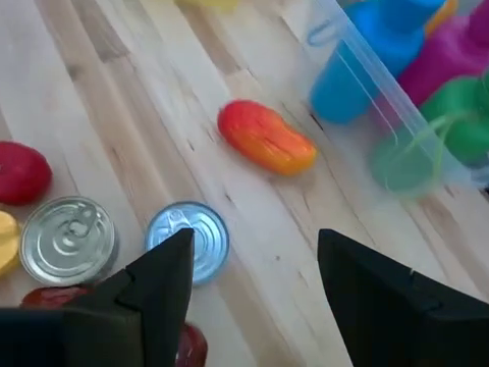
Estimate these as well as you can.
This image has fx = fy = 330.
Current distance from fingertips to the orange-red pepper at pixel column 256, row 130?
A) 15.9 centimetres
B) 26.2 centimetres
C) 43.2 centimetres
B)
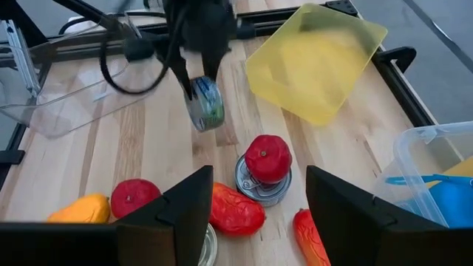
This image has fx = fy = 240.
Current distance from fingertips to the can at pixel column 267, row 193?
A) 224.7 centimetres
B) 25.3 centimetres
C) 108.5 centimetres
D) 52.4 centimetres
B)
